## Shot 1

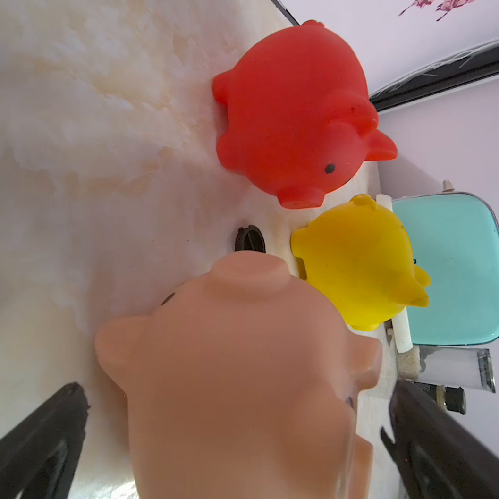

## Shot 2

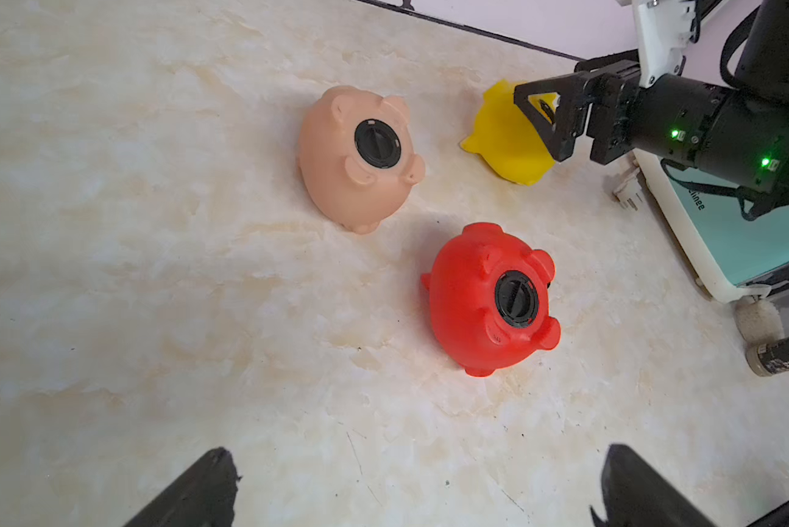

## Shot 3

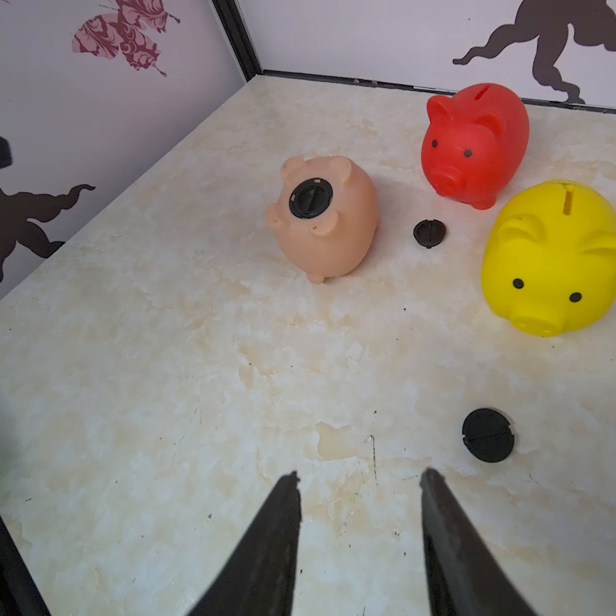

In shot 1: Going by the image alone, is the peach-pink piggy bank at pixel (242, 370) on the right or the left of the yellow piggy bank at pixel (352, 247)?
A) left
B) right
A
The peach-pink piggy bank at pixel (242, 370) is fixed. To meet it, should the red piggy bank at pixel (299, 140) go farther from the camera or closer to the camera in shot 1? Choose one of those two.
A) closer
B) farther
A
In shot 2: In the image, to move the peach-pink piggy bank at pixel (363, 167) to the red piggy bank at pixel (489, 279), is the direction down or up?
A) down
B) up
A
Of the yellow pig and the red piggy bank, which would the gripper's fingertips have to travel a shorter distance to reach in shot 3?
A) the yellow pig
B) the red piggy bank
A
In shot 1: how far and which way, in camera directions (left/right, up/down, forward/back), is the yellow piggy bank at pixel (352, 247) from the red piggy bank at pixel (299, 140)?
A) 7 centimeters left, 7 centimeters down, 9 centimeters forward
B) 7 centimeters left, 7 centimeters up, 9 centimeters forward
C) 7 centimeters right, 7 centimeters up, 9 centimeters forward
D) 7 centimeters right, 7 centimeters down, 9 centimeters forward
D
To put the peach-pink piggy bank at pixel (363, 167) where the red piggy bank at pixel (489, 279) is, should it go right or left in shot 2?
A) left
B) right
B
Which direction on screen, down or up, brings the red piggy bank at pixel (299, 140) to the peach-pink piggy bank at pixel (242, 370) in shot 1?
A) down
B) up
A
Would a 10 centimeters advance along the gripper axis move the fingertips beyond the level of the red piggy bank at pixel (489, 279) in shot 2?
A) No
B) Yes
A
